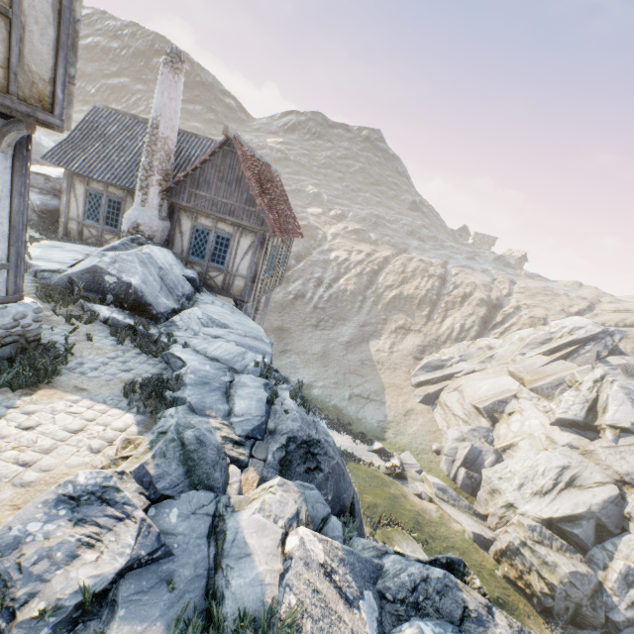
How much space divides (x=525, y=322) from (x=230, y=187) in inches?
1560

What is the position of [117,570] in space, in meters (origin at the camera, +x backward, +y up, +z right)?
(-2.72, -2.17, -1.71)

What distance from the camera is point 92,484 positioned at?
3.24 m

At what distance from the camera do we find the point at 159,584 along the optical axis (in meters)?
2.87

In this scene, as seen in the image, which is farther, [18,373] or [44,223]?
[44,223]

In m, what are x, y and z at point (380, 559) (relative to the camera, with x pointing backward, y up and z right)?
(-4.25, -3.25, 0.86)

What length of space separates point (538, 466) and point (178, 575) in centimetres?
2211

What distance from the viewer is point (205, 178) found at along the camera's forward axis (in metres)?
12.1

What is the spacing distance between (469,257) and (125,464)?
75240mm

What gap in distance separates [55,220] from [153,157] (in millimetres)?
7471

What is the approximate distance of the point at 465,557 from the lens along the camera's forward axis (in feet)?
49.0

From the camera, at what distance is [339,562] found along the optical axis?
367cm

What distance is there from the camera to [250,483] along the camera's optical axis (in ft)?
15.2

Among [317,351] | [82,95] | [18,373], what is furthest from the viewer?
[82,95]

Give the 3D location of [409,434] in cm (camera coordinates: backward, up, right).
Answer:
(-2477, -917, 724)

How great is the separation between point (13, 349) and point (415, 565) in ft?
23.6

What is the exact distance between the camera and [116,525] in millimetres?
3053

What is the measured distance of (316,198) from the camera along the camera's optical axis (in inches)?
2729

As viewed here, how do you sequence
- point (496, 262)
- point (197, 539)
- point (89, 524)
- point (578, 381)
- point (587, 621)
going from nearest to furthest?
point (89, 524) < point (197, 539) < point (587, 621) < point (578, 381) < point (496, 262)

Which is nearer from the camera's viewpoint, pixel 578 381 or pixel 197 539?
pixel 197 539

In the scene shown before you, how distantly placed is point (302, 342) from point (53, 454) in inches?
1166

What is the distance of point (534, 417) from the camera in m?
22.7

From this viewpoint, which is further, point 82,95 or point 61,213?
point 82,95
